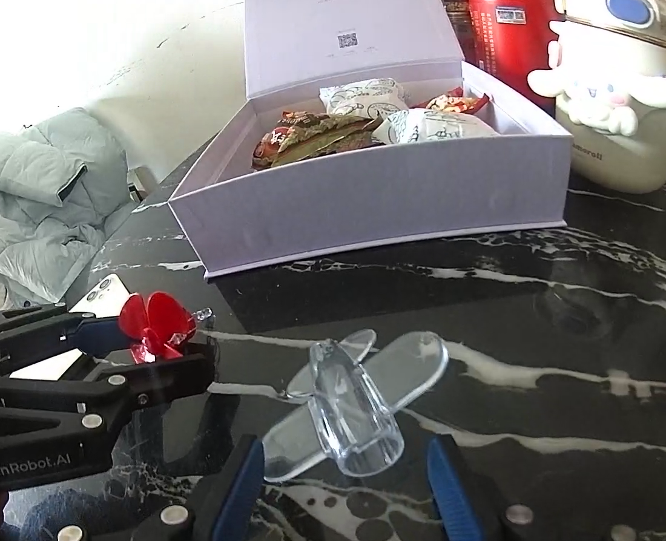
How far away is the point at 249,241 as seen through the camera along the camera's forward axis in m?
0.213

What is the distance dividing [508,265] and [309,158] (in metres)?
0.153

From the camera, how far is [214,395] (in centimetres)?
16.1

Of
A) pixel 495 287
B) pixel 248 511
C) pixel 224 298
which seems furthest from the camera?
pixel 224 298

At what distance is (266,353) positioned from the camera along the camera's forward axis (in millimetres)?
172

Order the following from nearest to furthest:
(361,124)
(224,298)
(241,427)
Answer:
(241,427), (224,298), (361,124)

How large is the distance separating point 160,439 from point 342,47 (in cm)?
38.1

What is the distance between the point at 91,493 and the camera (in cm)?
13.2

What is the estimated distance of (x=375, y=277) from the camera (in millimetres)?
193

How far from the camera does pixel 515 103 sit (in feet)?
0.733

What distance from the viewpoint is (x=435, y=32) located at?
1.072 ft

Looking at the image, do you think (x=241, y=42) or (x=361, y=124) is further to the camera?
(x=241, y=42)

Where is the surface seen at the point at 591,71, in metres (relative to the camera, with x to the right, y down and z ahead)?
(0.148, -0.129, 0.159)

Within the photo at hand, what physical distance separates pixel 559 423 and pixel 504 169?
0.415ft

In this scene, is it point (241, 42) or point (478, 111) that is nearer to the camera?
point (478, 111)

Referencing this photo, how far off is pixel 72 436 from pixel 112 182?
0.888m

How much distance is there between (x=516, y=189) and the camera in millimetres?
182

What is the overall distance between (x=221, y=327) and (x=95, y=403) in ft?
0.304

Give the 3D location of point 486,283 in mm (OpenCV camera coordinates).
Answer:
(75, 4, 173)

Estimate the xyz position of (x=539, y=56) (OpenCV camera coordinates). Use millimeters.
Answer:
(207, -238, 300)

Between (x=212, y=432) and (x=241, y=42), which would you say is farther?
(x=241, y=42)

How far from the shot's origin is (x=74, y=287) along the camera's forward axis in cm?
29.4

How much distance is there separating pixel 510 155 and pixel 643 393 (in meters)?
0.128
